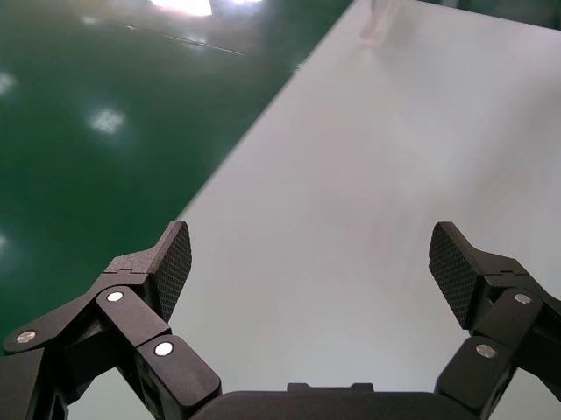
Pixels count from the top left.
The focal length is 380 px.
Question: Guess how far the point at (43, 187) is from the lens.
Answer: 0.547 meters

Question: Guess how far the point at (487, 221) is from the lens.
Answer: 0.421 meters

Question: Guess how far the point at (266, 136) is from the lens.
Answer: 0.496 meters

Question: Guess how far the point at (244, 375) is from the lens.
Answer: 0.349 meters

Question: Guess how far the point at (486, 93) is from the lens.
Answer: 0.533 meters

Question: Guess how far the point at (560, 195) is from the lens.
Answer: 0.438 meters

